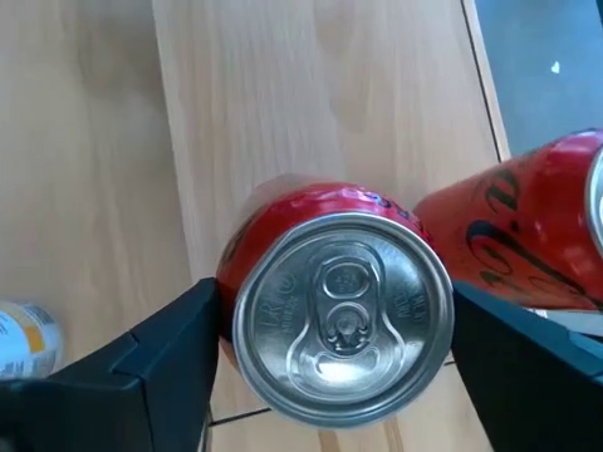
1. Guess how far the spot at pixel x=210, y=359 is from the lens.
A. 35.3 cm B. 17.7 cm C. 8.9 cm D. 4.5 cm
C
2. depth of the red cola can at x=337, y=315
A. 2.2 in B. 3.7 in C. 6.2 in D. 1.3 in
B
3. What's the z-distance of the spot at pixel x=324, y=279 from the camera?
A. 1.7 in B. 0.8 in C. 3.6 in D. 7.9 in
C
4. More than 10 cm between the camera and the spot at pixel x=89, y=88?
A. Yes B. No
A
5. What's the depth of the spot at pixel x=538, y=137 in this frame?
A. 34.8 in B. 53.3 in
B
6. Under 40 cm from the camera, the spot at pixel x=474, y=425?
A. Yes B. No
A
